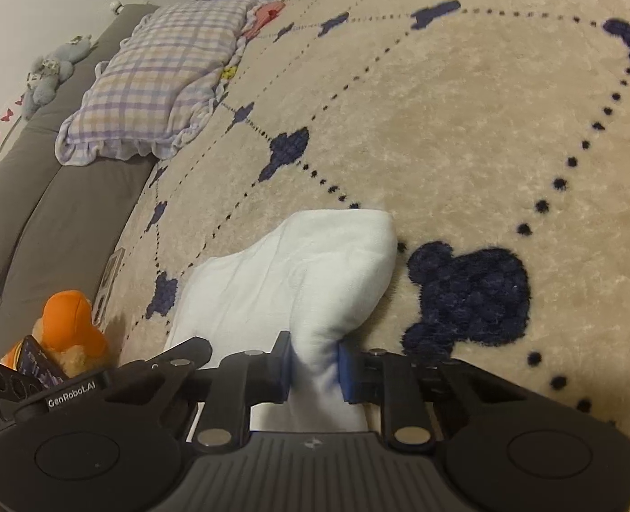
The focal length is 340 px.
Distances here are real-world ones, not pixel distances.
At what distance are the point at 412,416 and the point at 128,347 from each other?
0.38m

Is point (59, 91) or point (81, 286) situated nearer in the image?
point (81, 286)

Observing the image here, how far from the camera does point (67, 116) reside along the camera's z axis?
642 millimetres

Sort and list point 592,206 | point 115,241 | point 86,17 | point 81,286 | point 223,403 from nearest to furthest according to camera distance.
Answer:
point 223,403 → point 592,206 → point 81,286 → point 115,241 → point 86,17

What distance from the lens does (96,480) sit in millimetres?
38

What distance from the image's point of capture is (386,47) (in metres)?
0.27

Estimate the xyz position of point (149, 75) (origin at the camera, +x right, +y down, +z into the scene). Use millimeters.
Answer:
(-380, -416, 627)

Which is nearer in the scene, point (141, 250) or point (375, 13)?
point (375, 13)

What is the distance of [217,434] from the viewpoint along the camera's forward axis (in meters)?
0.06

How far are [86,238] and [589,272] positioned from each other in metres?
0.78

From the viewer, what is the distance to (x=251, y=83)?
0.52 metres

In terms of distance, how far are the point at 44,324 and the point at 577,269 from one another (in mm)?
474

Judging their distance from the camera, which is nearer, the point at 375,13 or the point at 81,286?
the point at 375,13

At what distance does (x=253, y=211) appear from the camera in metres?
0.28

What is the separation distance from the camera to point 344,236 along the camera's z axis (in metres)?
0.14

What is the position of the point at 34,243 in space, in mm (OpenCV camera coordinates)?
(-599, -28, 533)

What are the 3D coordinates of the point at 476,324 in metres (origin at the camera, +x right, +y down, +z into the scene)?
(0.065, 0.027, 0.122)

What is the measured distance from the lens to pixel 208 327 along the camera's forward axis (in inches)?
7.21

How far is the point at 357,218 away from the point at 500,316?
0.240 ft

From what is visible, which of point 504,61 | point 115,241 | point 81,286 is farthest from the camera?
point 115,241

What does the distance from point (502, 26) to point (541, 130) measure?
123 millimetres

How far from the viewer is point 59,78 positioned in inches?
26.17

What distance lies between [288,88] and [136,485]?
418 millimetres
